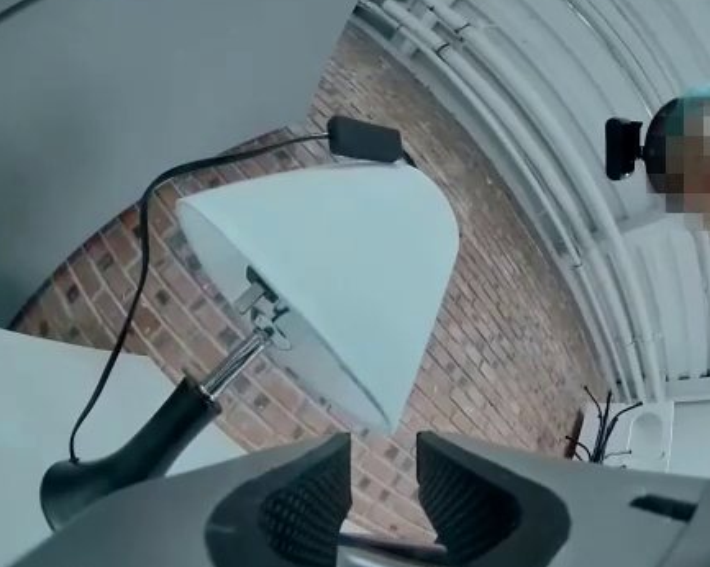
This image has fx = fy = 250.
Question: Find the depth of point column 523, row 205. [centimeters]
Answer: 138.9

Question: How far away from the viewer does point column 592, row 330 sit, in centimeters?
Answer: 144.6

Question: what is distance between point column 523, row 205 and point column 592, row 330
[centimeters]
Answer: 119.5

Question: Is point column 463, row 210 or point column 422, row 212 the nearer one?
Answer: point column 422, row 212

Question: Give the depth of point column 510, row 120 relative to the camera. [centimeters]
Answer: 108.8

Question: Calculate the distance from point column 463, row 210 to point column 477, row 226. [centimeters]
Answer: 10.8

Question: Checking: how far is point column 497, row 305 from my camera right now, in centimeters?
Answer: 99.1

